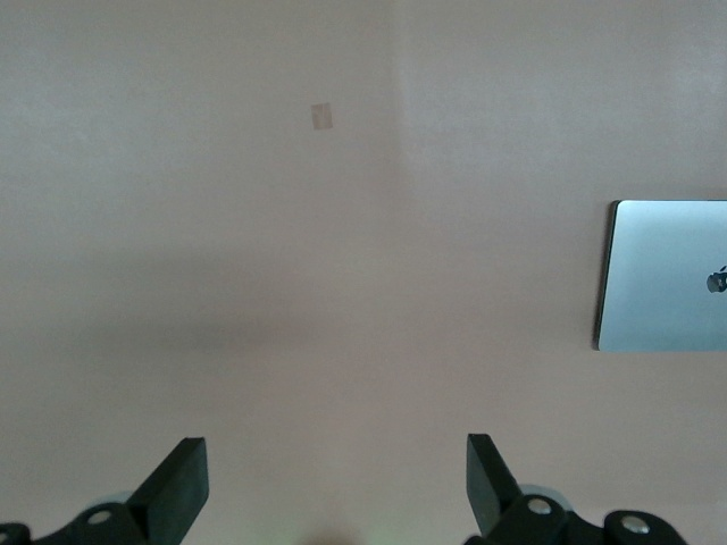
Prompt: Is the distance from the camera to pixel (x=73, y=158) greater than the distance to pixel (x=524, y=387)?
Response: No.

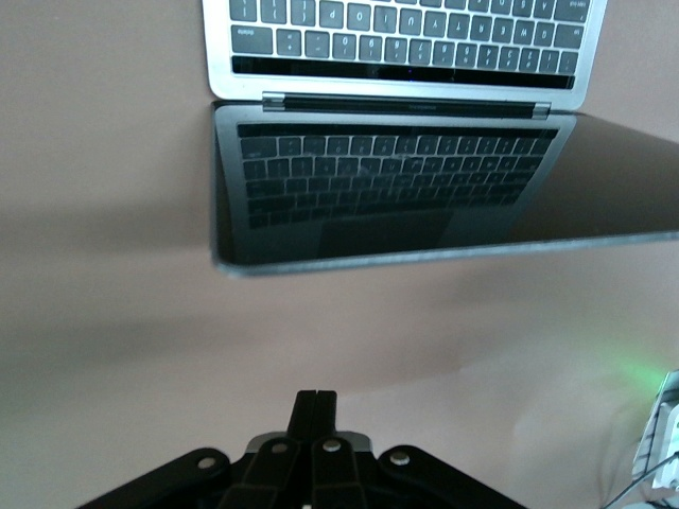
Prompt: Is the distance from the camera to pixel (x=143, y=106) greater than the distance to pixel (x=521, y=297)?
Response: No.

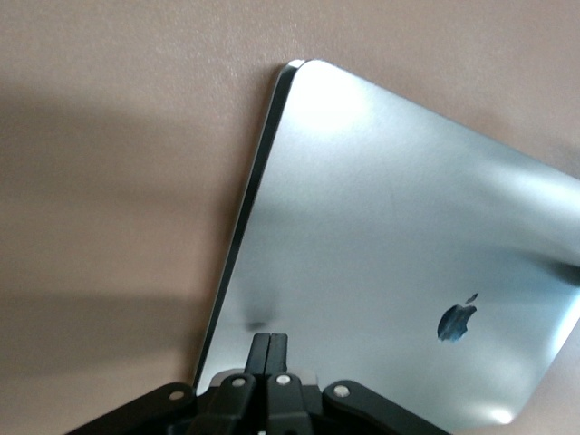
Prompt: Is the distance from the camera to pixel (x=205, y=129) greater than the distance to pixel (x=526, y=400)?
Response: No.

